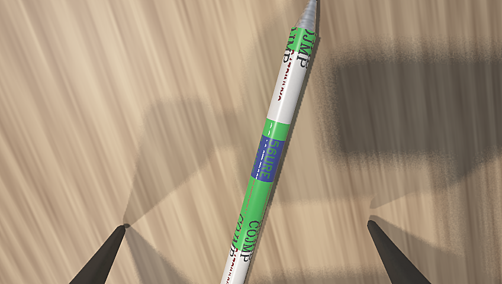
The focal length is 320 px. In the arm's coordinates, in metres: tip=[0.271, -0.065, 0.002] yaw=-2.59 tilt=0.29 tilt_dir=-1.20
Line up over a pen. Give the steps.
Pen: pixel (272, 144)
Where the gripper would land: (246, 220)
Gap right in the picture ≈ 0.009 m
Gap up in the picture ≈ 0.034 m
Picture right, in the arm's axes = (cos(yaw), sin(yaw)) = (cos(-2.59), sin(-2.59)) = (-0.852, -0.524)
Picture up, in the arm's axes = (-sin(yaw), cos(yaw)) = (0.524, -0.852)
Move = gap right × picture right + gap up × picture up = 0.009 × (-0.852, -0.524) + 0.034 × (0.524, -0.852) = (0.010, -0.034) m
Goal = tip + move = (0.271, -0.065) + (0.010, -0.034) = (0.281, -0.099) m
Distance to move = √(0.010² + (-0.034)²) = 0.035 m
Already lined up (within 0.02 m)? 0.035 ≥ 0.02, so no
